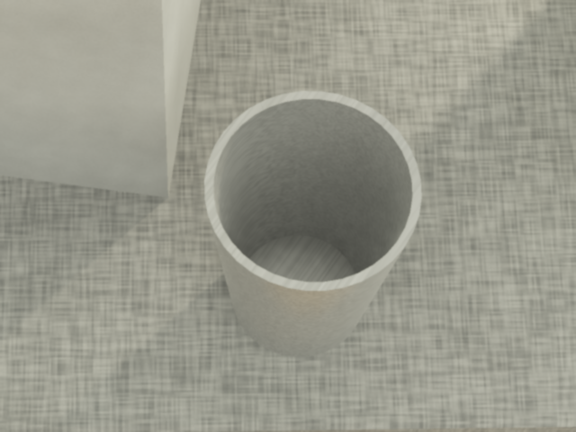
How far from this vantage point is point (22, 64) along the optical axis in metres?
0.656

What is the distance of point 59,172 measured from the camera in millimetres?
738

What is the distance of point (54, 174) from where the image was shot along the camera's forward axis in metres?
0.740

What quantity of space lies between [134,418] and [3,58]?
0.146 metres

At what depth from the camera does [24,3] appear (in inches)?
24.24

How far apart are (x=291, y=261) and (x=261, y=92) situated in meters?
0.074

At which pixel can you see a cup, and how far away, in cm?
(309, 215), 72.5 cm

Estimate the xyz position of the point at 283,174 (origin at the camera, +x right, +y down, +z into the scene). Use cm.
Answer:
(-0.2, -1.5, 69.6)

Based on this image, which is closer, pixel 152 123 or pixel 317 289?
pixel 317 289

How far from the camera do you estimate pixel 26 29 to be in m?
0.632

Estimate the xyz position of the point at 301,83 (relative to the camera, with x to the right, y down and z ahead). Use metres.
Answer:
(0.006, -0.053, 0.769)

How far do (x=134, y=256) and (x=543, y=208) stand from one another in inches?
6.27

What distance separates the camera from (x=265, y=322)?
68.6 centimetres

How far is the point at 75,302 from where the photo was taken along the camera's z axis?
729 mm

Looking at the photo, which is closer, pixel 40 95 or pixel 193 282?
pixel 40 95

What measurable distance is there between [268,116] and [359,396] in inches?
4.85

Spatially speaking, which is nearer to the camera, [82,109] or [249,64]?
[82,109]

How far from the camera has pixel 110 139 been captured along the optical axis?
704 millimetres
